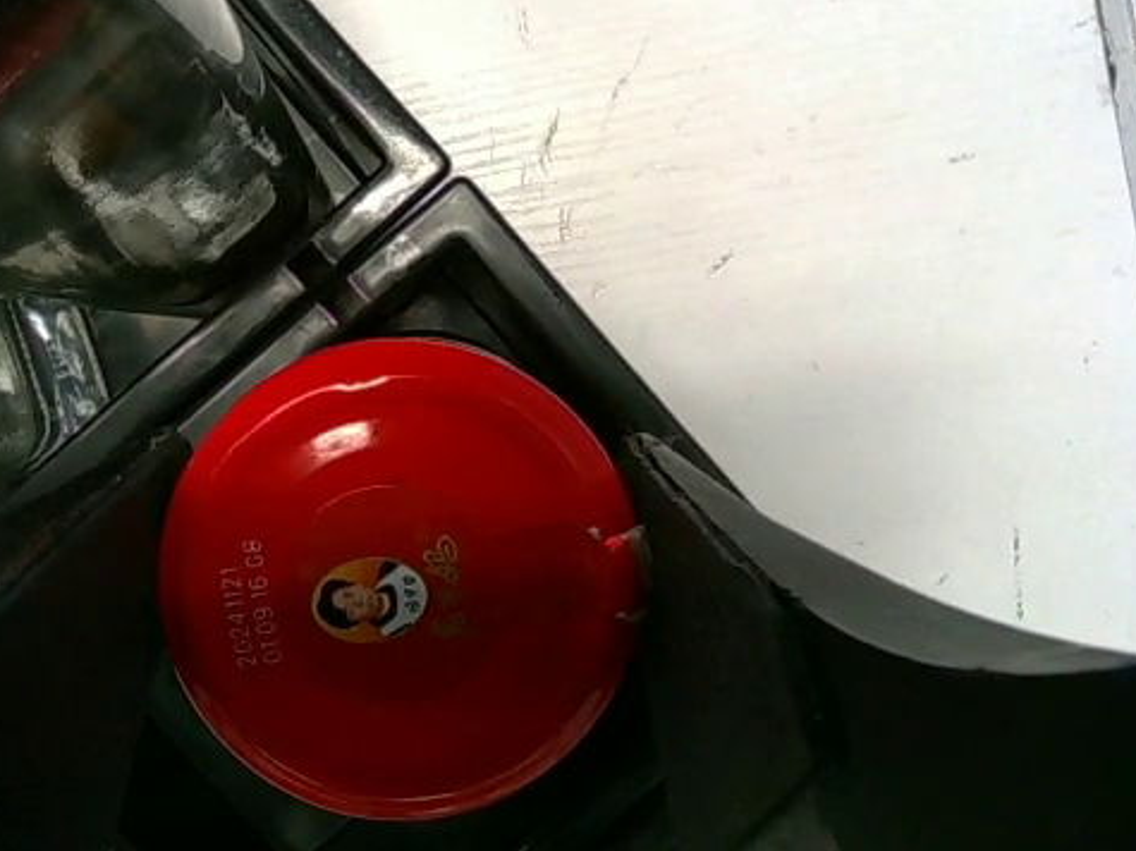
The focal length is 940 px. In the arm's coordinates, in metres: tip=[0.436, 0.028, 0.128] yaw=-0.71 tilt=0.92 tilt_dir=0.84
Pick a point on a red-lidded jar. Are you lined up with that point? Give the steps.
Red-lidded jar: at (386, 529)
Going straight down, the gripper lands at: (403, 455)
Gap right in the picture ≈ -0.002 m
Gap up in the picture ≈ -0.007 m
Picture right, in the arm's axes = (cos(yaw), sin(yaw)) = (cos(-0.71), sin(-0.71)) = (0.758, -0.652)
Picture up, in the arm's axes = (-sin(yaw), cos(yaw)) = (0.652, 0.758)
Move = gap right × picture right + gap up × picture up = -0.002 × (0.758, -0.652) + (-0.007) × (0.652, 0.758) = (-0.006, -0.004) m
Target = tip + move = (0.436, 0.028) + (-0.006, -0.004) = (0.430, 0.024) m
Length of the move = √((-0.006)² + (-0.004)²) = 0.007 m
Lined up (within 0.02 m)? 0.007 < 0.02, so yes
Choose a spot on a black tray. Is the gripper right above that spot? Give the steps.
Black tray: at (388, 192)
Going straight down, the gripper lands at: (403, 455)
Gap right in the picture ≈ -0.005 m
Gap up in the picture ≈ 0.049 m
Picture right, in the arm's axes = (cos(yaw), sin(yaw)) = (cos(-0.71), sin(-0.71)) = (0.758, -0.652)
Picture up, in the arm's axes = (-sin(yaw), cos(yaw)) = (0.652, 0.758)
Move = gap right × picture right + gap up × picture up = -0.005 × (0.758, -0.652) + 0.049 × (0.652, 0.758) = (0.028, 0.040) m
Target = tip + move = (0.436, 0.028) + (0.028, 0.040) = (0.464, 0.068) m
Length of the move = √(0.028² + 0.040²) = 0.049 m
Lined up (within 0.02 m)? 0.049 ≥ 0.02, so no
